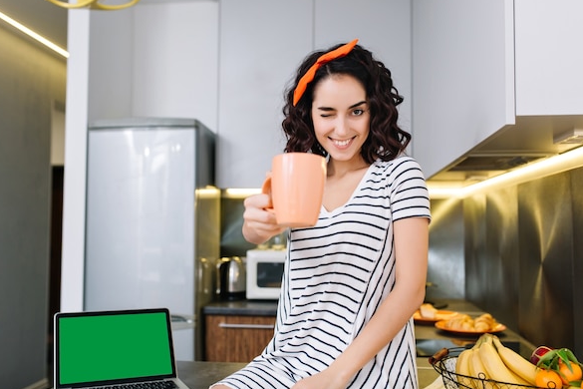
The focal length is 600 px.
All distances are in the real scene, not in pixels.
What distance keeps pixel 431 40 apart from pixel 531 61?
106 centimetres

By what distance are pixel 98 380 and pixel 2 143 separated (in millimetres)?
3223

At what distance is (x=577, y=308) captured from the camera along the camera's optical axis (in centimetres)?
160

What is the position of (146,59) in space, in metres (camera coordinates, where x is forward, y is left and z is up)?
(3.25, 0.79, 0.74)

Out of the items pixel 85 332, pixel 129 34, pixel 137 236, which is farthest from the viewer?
pixel 129 34

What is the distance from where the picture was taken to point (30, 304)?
4.20 m

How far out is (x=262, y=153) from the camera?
9.91 feet

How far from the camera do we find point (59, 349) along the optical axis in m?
1.11

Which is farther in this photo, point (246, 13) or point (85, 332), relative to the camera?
point (246, 13)

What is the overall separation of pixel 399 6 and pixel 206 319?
5.88ft

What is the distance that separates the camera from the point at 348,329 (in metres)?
1.04

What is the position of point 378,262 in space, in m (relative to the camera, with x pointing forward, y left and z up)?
(1.05, -0.15, -0.12)

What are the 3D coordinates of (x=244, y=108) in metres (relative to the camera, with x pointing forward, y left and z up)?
(3.04, 0.24, 0.44)

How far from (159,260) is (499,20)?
6.54 ft

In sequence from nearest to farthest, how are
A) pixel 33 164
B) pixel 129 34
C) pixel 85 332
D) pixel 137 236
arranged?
pixel 85 332 < pixel 137 236 < pixel 129 34 < pixel 33 164

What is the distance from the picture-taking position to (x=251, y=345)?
108 inches

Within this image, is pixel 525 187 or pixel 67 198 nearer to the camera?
pixel 525 187

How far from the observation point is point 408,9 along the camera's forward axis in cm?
297

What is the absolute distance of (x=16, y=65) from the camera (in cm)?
405

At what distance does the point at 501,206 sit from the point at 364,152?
1.45 metres

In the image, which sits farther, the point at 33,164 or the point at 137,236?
the point at 33,164

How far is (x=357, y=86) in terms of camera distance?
1.09 meters

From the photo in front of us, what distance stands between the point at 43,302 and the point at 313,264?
383cm
